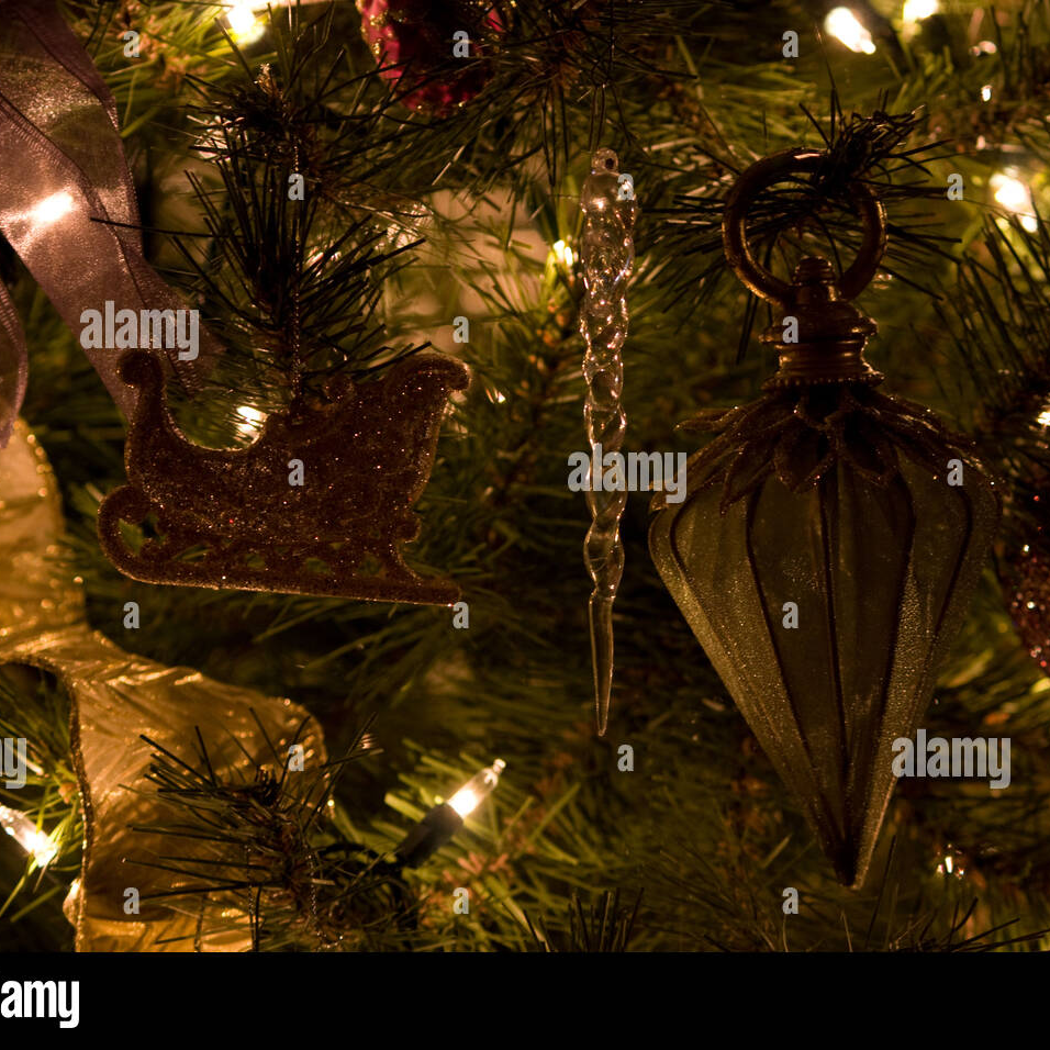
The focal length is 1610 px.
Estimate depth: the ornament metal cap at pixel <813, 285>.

33 cm

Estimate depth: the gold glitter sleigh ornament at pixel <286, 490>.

35 cm

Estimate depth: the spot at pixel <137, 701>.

40 cm

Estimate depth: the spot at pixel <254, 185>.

34 cm

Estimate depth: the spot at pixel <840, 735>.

33 cm

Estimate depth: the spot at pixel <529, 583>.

45 cm

